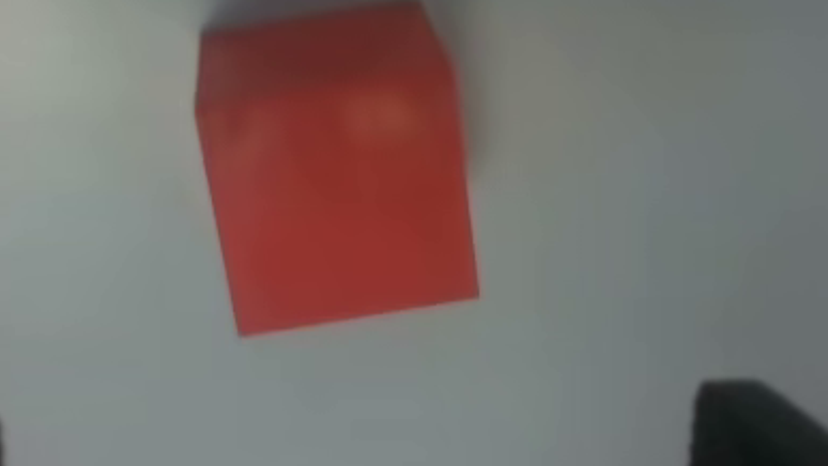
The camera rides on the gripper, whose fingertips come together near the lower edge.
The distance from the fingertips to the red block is 3.1 inches.
